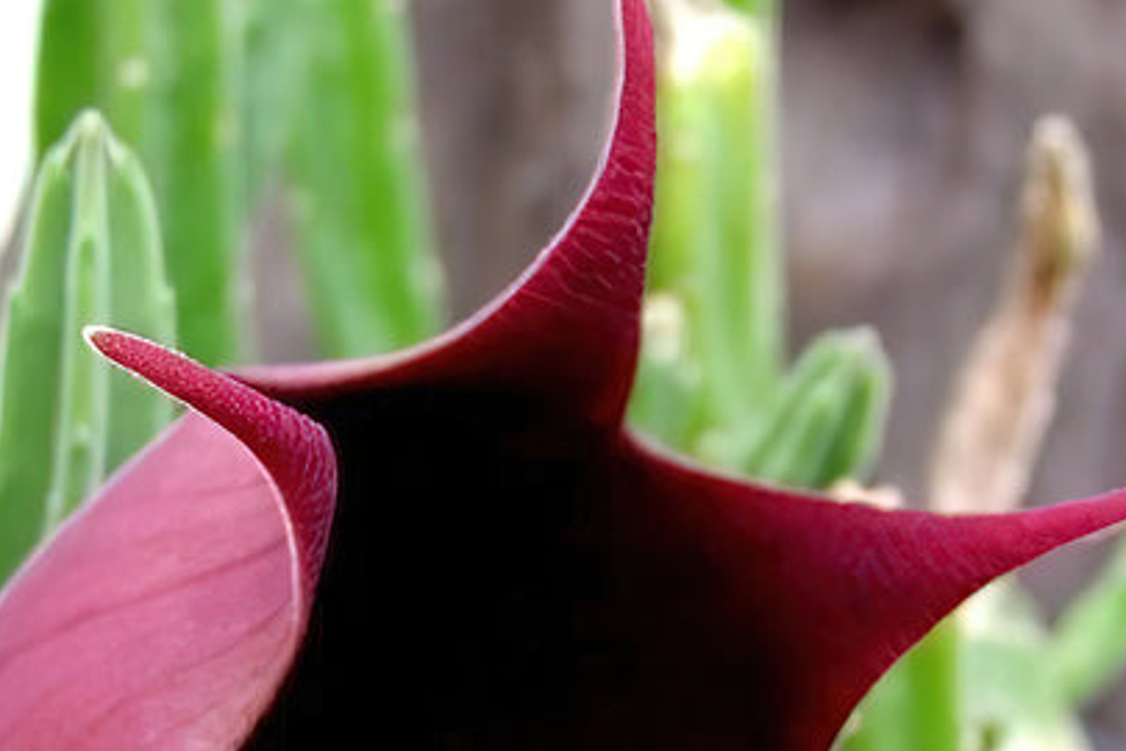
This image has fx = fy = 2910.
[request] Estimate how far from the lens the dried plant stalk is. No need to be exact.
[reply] 11 inches
